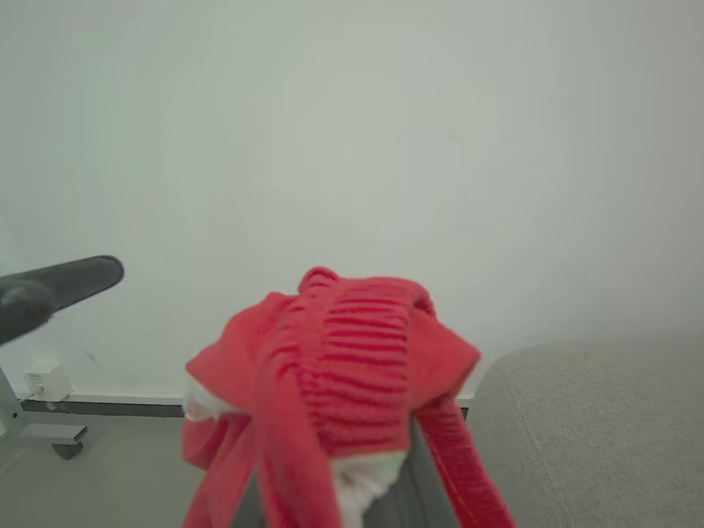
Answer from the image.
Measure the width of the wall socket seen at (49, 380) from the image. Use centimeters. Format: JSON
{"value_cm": 10.2}
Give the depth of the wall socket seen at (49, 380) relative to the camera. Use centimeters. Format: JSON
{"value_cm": 88.1}
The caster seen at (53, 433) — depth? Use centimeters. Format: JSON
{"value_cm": 79.5}
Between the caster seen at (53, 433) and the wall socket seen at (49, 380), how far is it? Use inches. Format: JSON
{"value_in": 6.1}
